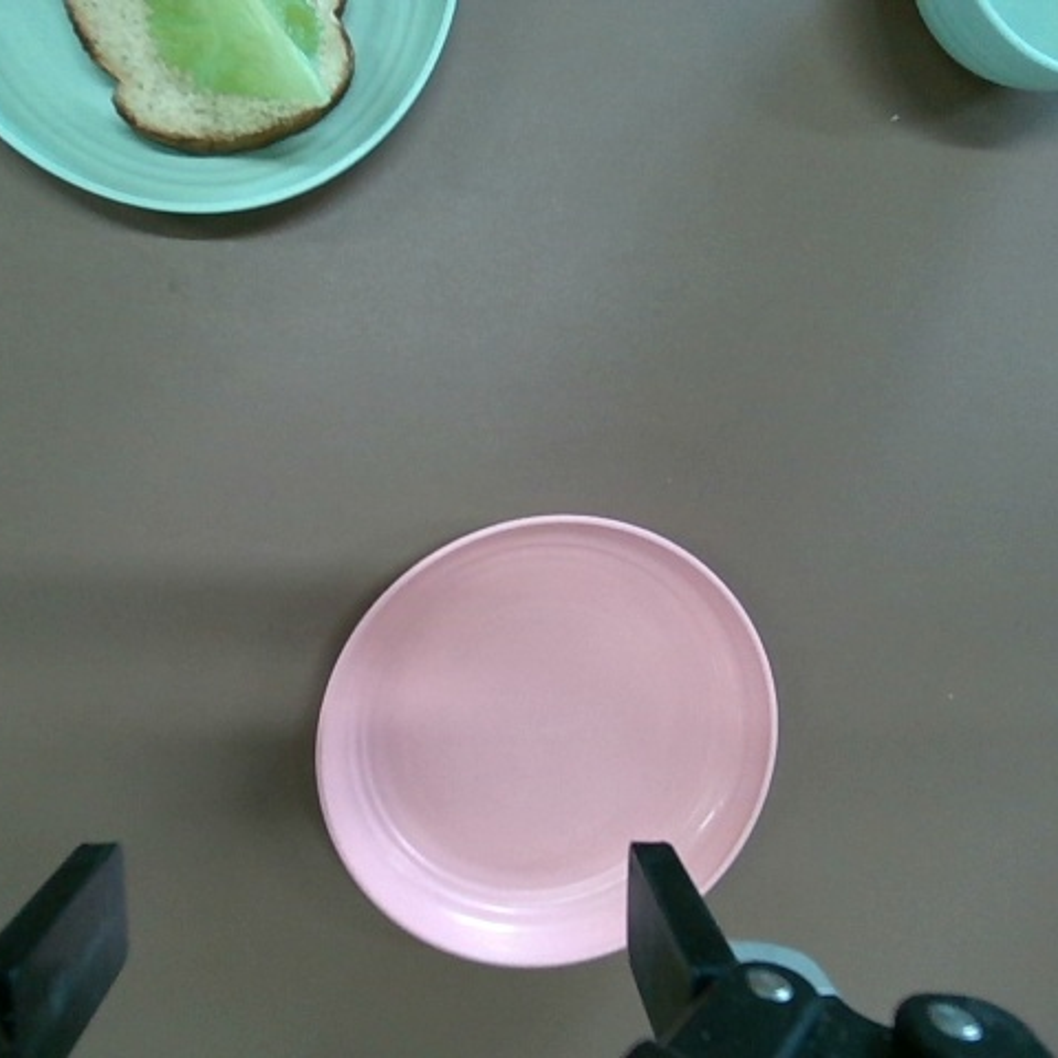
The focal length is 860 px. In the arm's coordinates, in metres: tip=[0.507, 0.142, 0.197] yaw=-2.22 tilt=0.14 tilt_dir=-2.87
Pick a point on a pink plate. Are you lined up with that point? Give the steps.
Pink plate: pixel (547, 739)
Going straight down, the gripper lands at: (356, 604)
Gap right in the picture ≈ 0.083 m
Gap up in the picture ≈ -0.065 m
Picture right, in the arm's axes = (cos(yaw), sin(yaw)) = (cos(-2.22), sin(-2.22)) = (-0.605, -0.797)
Picture up, in the arm's axes = (-sin(yaw), cos(yaw)) = (0.797, -0.605)
Move = gap right × picture right + gap up × picture up = 0.083 × (-0.605, -0.797) + (-0.065) × (0.797, -0.605) = (-0.102, -0.027) m
Goal = tip + move = (0.507, 0.142) + (-0.102, -0.027) = (0.405, 0.115) m
Distance to move = √((-0.102)² + (-0.027)²) = 0.106 m
Lined up (within 0.02 m)? 0.106 ≥ 0.02, so no
